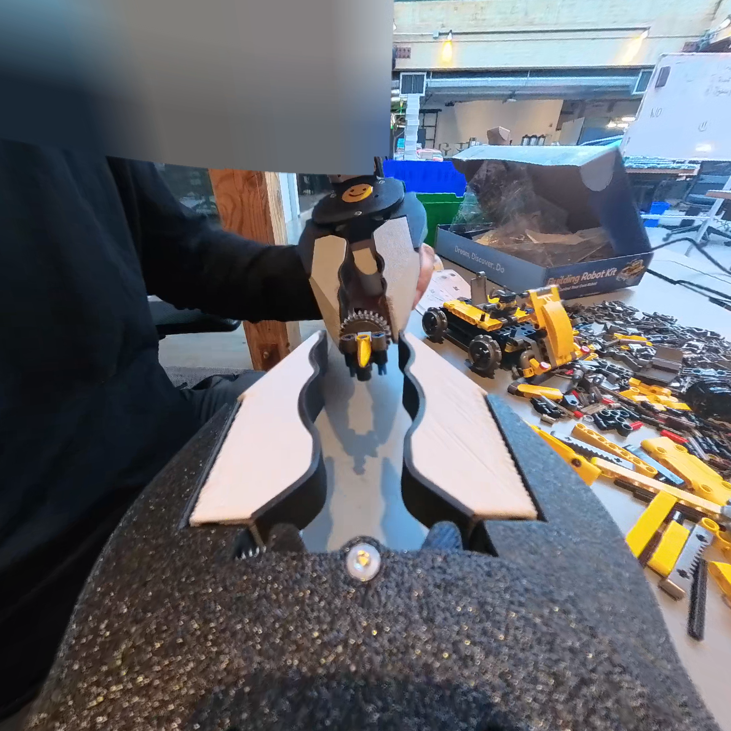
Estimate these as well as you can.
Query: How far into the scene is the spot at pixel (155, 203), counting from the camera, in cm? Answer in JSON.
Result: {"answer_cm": 32.5}
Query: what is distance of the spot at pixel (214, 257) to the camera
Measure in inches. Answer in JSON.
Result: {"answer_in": 14.4}
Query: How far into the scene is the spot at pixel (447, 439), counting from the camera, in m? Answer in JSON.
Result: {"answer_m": 0.080}
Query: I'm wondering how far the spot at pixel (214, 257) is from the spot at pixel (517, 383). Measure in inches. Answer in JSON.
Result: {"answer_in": 14.3}
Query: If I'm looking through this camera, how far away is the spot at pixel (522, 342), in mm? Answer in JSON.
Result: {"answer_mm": 304}
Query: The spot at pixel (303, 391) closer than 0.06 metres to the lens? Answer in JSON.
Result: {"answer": false}
